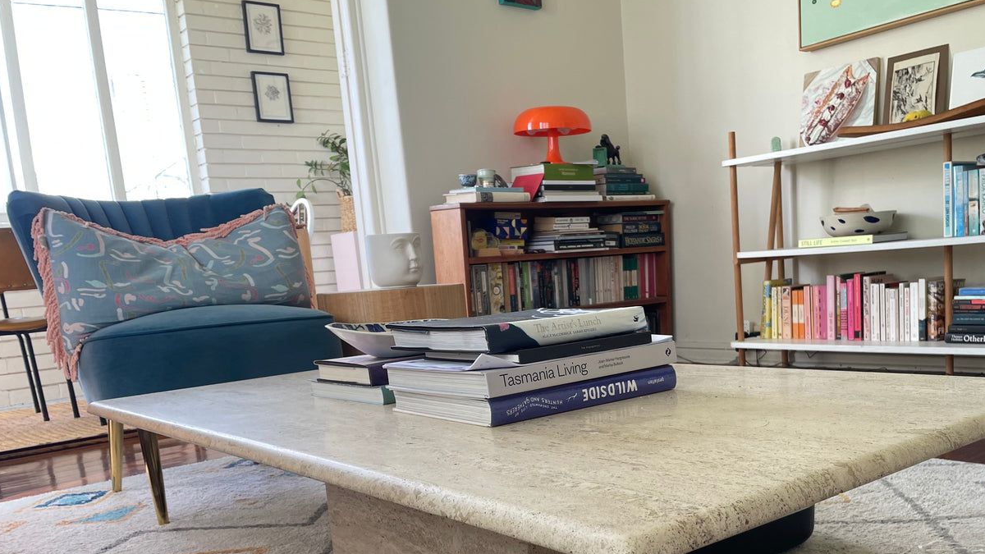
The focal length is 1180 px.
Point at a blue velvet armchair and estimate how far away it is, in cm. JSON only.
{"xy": [178, 329], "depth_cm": 309.3}
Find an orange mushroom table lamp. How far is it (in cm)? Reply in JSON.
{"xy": [552, 126], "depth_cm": 445.7}
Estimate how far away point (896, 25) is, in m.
3.995
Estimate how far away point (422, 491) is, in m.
1.477
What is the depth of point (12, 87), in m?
5.136
